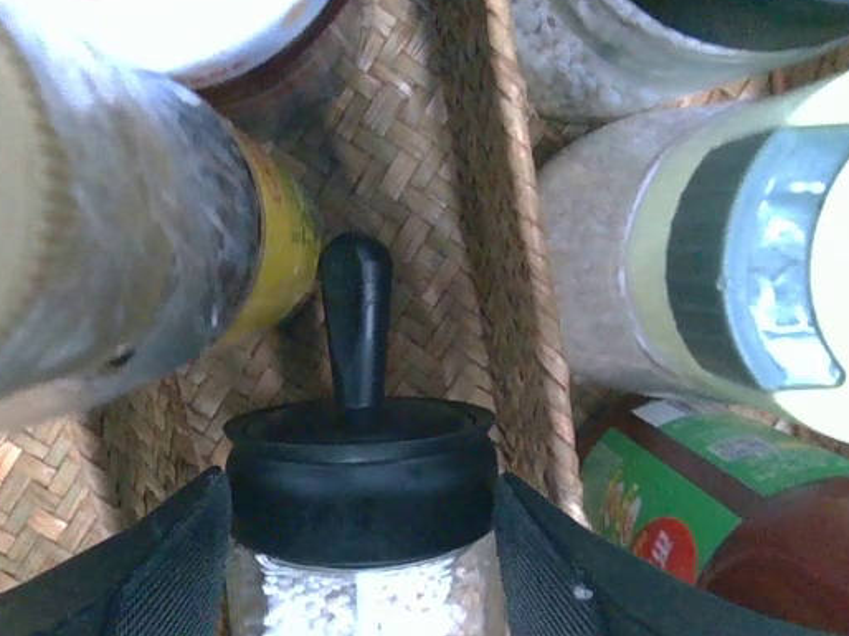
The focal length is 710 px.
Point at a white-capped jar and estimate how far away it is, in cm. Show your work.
Pixel: (806, 270)
Edge pixels: (806, 90), (806, 423)
Size in the image = 423 − 90 = 333 px
True size ≈ 4.2 cm
Depth = focal length × true size / size in the image = 710 × 4.2 / 333 = 9.0 cm
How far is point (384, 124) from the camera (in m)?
0.180
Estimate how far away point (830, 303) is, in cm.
8.4
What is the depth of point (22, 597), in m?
0.082
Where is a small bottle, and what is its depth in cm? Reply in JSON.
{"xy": [763, 517], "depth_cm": 12.0}
